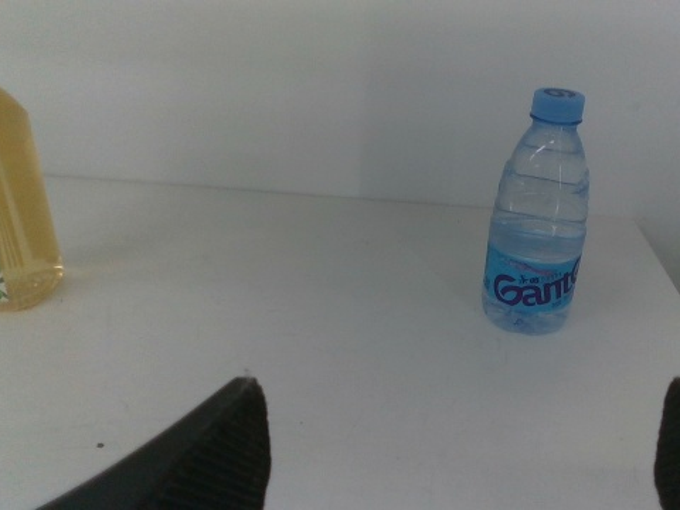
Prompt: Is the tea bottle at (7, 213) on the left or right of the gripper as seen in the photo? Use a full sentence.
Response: Horizontally, the tea bottle at (7, 213) is offset from the gripper to the left.

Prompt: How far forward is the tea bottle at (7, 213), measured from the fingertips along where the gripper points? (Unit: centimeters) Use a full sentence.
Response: Ignoring sideways offset, the tea bottle at (7, 213) is ahead of the fingertips along the gripper's axis by 27.9 cm.

